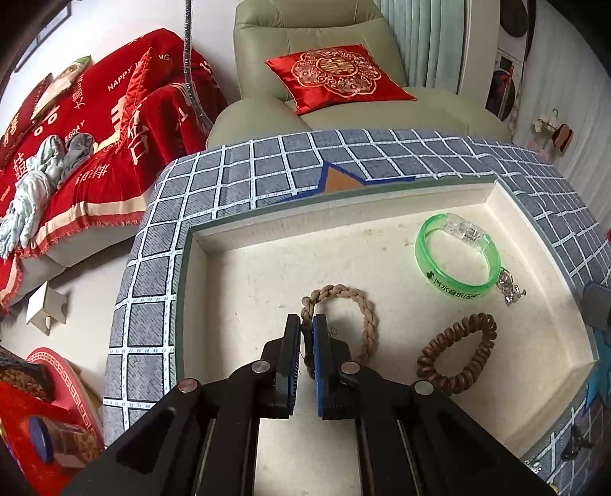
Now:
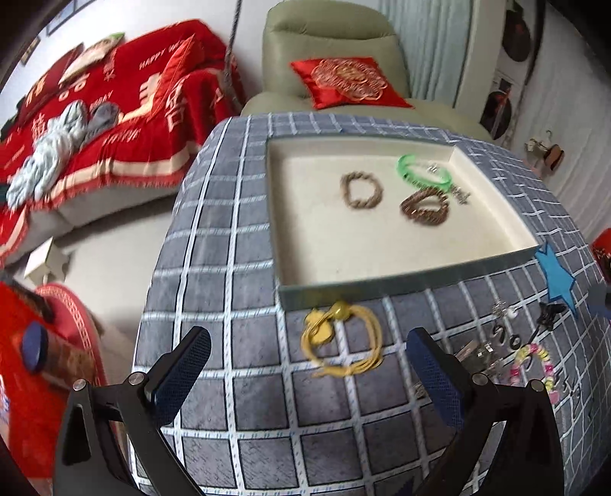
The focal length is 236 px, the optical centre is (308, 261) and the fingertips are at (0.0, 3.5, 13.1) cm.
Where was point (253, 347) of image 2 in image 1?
out of view
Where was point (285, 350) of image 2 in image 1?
out of view
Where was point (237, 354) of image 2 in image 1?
out of view
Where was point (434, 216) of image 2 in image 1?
[472, 365]
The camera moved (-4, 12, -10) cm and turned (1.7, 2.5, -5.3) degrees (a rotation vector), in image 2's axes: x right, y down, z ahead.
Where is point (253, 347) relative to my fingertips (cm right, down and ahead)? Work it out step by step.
In image 1: out of view, so can't triangulate
Depth ≈ 14.8 cm
Right of the camera ≈ -3.7 cm
Down from the camera ≈ 5.8 cm
Offset = (right, down, depth) − fingertips = (-3.7, 5.8, 14.8) − (0.0, 3.5, 13.1) = (-3.7, 2.3, 1.7) cm
Between the fingers? no
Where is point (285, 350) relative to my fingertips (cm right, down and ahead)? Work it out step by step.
In image 1: out of view, so can't triangulate
Depth ≈ 14.7 cm
Right of the camera ≈ -1.5 cm
Down from the camera ≈ 5.8 cm
Offset = (right, down, depth) − fingertips = (-1.5, 5.8, 14.7) − (0.0, 3.5, 13.1) = (-1.5, 2.3, 1.6) cm
Between the fingers? no
